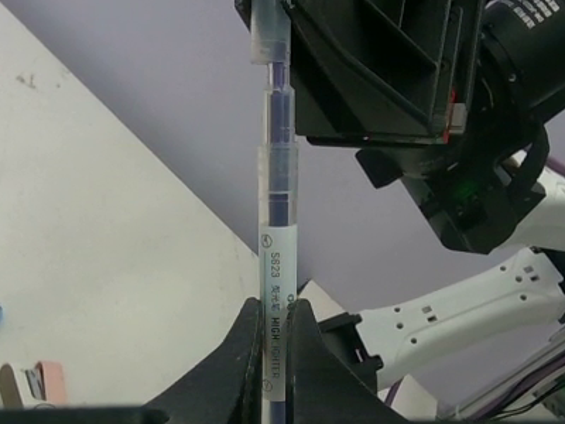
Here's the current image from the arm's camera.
Along the camera's viewing axis, the surface at (238, 226) is 83.5 centimeters out.
The real-world distance between the surface at (250, 199) and the surface at (120, 243) is approximately 24.8 centimeters.
In camera coordinates, the surface at (76, 276) has a depth of 54.0 centimeters.
